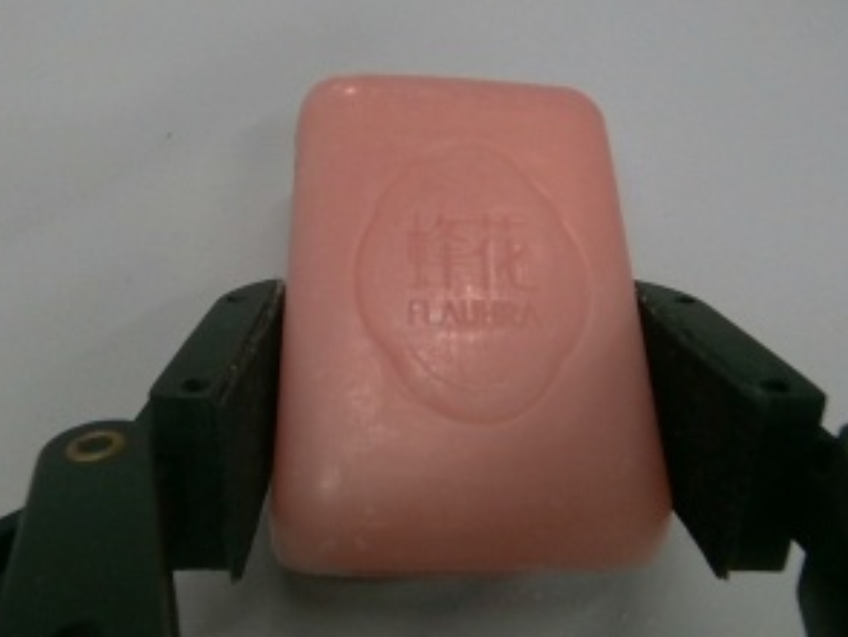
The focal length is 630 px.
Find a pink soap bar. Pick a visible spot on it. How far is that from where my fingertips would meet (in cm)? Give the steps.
Where the fingertips would meet: pixel (440, 333), depth: about 11.4 cm
Pink soap bar: pixel (468, 456), depth: about 7.5 cm
Ahead = object depth - fingertip depth = 7.5 - 11.4 = -3.9 cm
Right of the fingertips: about 0.0 cm
Down from the fingertips: about 1.2 cm
Distance = sqrt(ahead^2 + right^2 + down^2) = sqrt((-3.9)^2 + 0.0^2 + 1.2^2) = 4.1 cm
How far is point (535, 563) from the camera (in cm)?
7.5
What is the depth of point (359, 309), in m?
0.080
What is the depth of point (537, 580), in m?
0.102
